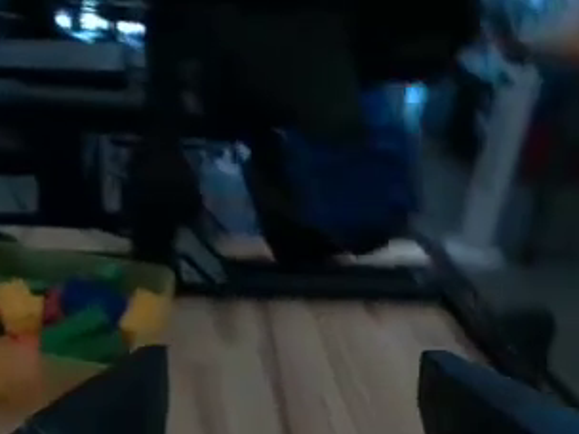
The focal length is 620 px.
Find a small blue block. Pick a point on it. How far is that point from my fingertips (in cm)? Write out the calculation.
Where the fingertips would meet: pixel (302, 371), depth ≈ 10.9 cm
Small blue block: pixel (86, 294), depth ≈ 59.6 cm
Forward = object depth − fingertip depth = 59.6 − 10.9 = 48.7 cm
Right of the fingertips ≈ -16.0 cm
Down from the fingertips ≈ 0.8 cm
Straight-line distance = √(forward² + right² + down²) = √(48.7² + (-16.0)² + 0.8²) = 51.3 cm
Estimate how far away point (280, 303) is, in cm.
74.5
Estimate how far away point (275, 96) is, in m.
0.170
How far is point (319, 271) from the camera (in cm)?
79.5
